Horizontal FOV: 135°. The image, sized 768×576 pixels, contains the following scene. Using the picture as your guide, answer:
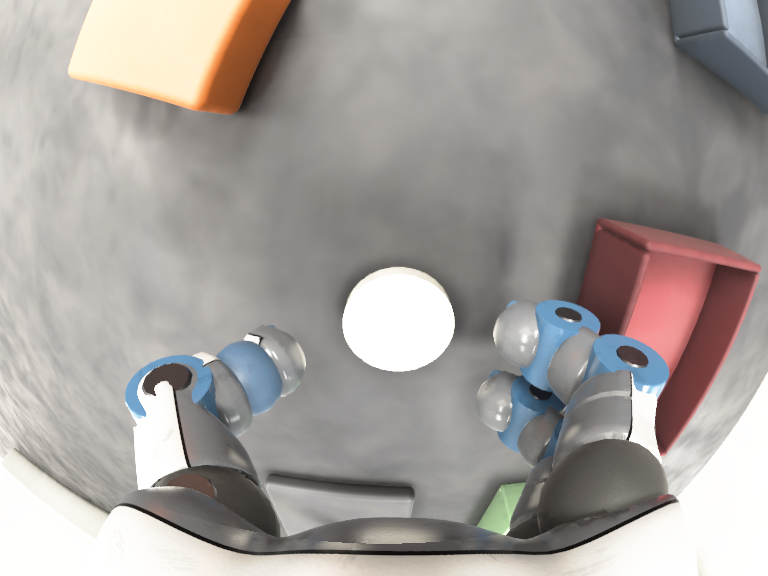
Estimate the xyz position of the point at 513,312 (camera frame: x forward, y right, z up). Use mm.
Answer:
(92, 39, -7)

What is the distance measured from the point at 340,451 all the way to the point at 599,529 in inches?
6.54

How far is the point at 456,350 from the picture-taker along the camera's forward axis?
140 millimetres

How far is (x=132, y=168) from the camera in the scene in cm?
10.9

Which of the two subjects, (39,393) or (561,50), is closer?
(561,50)

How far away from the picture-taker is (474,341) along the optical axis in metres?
0.14

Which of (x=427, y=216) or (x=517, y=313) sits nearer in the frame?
(x=517, y=313)

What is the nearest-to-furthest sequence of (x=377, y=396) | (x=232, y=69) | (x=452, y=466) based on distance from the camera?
(x=232, y=69)
(x=377, y=396)
(x=452, y=466)

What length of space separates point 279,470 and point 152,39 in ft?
0.77

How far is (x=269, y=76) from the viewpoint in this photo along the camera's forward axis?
0.10 meters

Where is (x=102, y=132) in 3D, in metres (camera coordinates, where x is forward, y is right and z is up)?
(0.100, -0.133, 0.074)

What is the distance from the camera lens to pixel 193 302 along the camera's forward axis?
0.442 feet

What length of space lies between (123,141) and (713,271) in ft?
1.00

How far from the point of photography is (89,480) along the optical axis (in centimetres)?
26.3

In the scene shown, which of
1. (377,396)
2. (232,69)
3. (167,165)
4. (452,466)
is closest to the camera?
(232,69)

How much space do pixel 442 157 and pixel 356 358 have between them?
0.09 metres

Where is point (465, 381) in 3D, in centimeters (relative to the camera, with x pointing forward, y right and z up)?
(14.8, 3.9, -4.5)

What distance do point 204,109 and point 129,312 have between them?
4.85 inches

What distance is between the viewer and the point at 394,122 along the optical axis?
103mm

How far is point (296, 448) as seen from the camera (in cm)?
17.3

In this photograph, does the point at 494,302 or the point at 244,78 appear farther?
the point at 494,302

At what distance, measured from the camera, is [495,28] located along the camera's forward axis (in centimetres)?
8.6

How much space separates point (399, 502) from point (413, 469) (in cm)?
2.6
